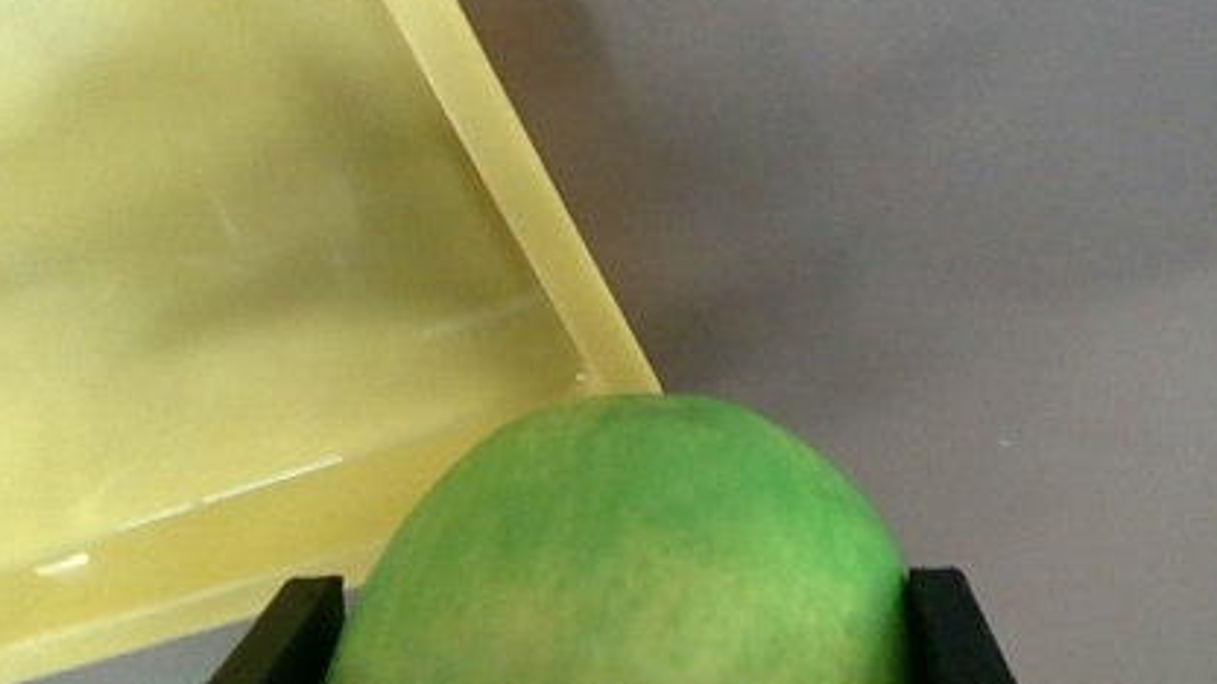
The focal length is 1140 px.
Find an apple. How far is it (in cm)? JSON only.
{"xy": [607, 659], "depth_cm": 11.6}
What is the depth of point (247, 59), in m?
0.274
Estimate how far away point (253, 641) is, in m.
0.132
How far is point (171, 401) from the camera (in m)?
0.325
